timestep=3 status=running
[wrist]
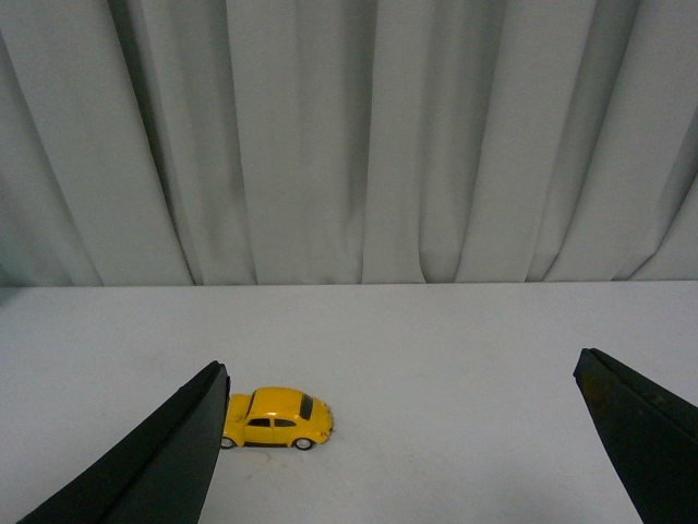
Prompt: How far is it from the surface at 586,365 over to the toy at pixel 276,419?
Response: About 0.305 meters

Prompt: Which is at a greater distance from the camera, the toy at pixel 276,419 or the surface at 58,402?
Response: The surface at 58,402

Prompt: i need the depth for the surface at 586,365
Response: About 0.098 meters

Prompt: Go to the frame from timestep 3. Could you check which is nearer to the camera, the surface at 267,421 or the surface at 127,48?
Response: The surface at 267,421

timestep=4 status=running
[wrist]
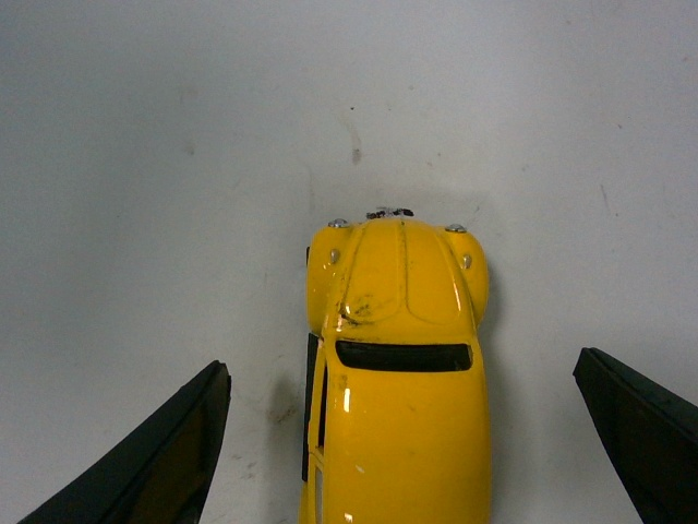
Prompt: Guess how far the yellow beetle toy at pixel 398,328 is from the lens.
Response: About 0.098 meters

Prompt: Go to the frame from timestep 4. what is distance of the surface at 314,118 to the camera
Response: About 0.142 meters

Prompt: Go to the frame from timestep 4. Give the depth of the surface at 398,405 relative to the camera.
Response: About 0.090 meters

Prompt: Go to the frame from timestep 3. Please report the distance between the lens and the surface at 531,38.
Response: About 0.391 meters

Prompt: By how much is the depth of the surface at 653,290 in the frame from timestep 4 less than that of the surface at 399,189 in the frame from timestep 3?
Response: 0.354 meters

